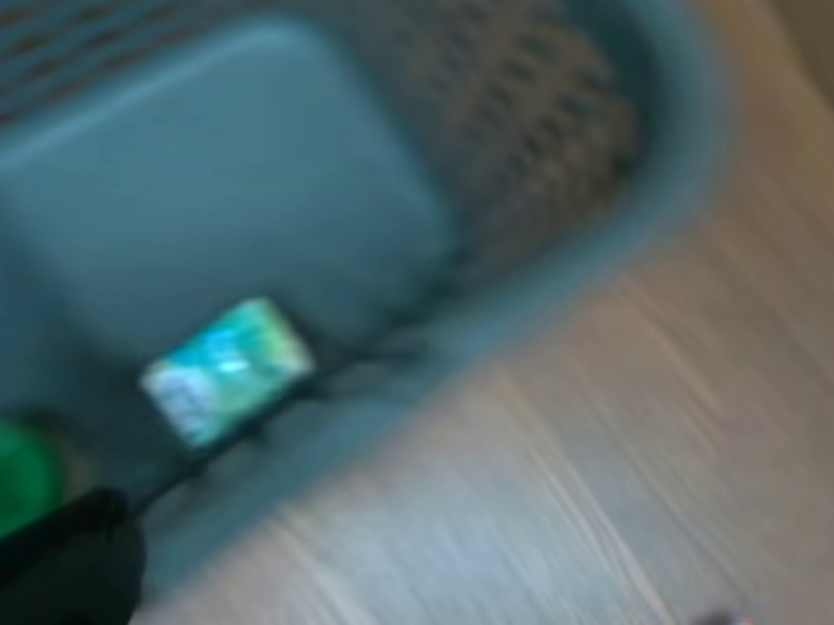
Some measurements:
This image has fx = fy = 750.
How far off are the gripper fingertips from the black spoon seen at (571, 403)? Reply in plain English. I don't see the black spoon anywhere in the frame.
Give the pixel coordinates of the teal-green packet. (227, 372)
